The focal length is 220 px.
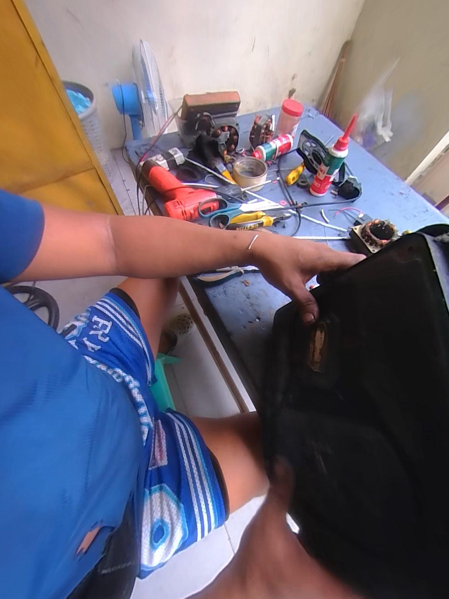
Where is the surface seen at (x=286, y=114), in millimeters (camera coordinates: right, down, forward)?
(170, -506, 594)

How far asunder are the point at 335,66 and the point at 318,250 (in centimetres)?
204.3

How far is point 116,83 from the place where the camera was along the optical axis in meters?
1.38

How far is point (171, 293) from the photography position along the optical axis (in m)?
0.54

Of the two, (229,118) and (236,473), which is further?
(229,118)

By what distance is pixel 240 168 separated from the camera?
0.58m

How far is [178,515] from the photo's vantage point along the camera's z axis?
13.77 inches

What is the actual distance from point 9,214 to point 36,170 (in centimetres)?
86.7

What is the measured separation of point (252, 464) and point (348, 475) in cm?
27.3

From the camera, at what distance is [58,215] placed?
272mm

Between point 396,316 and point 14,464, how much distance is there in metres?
0.35

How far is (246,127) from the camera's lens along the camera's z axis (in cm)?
71.6

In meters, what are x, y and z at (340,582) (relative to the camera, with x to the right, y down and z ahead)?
(0.093, 0.225, 0.172)

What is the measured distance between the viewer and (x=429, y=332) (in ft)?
0.50

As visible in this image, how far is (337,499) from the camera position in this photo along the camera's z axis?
178mm

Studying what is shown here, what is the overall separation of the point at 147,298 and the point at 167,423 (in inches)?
11.46

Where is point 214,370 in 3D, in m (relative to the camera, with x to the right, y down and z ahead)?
(-0.049, 0.341, 1.046)

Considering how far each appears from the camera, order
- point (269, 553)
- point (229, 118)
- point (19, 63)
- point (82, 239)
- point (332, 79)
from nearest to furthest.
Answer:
point (269, 553) < point (82, 239) < point (229, 118) < point (19, 63) < point (332, 79)

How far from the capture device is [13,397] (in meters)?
0.21

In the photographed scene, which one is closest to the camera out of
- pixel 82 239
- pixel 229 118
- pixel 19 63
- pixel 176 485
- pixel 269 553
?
pixel 269 553

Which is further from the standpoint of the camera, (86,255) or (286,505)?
(86,255)

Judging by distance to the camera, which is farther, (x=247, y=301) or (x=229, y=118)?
(x=229, y=118)

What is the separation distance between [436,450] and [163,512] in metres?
0.40
